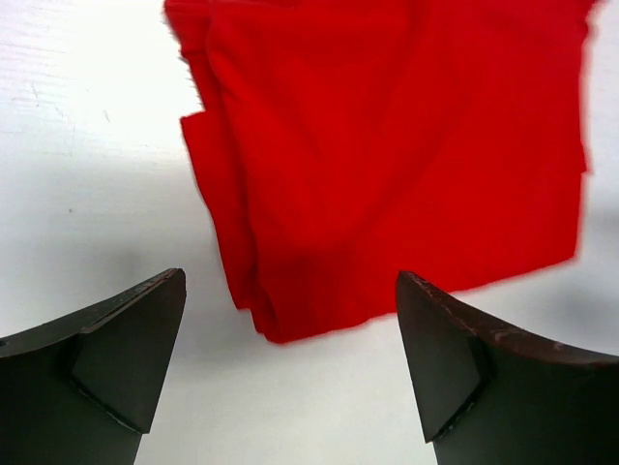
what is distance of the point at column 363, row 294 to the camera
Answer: roughly 0.238 metres
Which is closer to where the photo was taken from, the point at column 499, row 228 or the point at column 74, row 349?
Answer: the point at column 74, row 349
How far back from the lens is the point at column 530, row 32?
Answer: roughly 0.231 metres
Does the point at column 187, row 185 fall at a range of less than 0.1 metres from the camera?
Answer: no
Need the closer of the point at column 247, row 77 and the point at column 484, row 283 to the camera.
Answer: the point at column 247, row 77
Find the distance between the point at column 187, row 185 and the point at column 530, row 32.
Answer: roughly 0.227 metres
